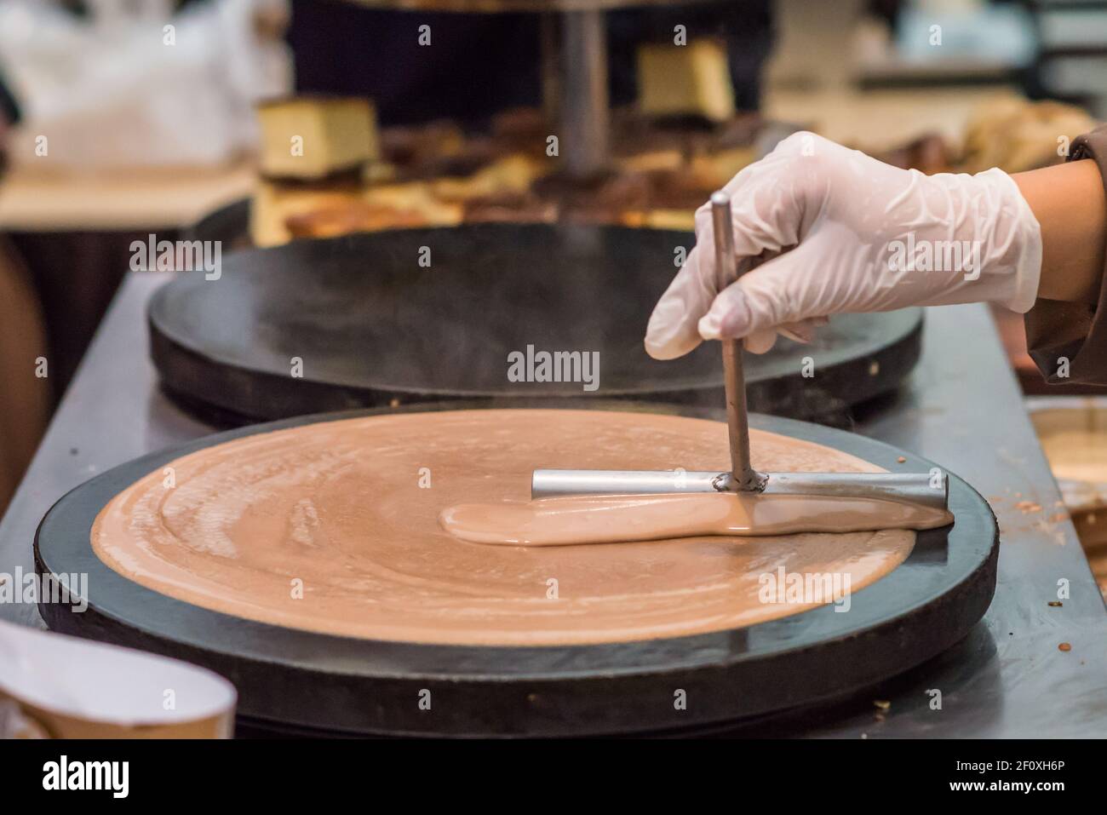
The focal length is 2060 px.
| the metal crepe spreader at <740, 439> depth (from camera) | 87 centimeters |
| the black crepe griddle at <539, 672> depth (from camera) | 74 centimeters |
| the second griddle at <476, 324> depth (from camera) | 116 centimeters |
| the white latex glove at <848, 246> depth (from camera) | 88 centimeters |
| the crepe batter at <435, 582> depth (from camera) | 82 centimeters |
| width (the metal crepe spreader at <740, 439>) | 17 centimeters |
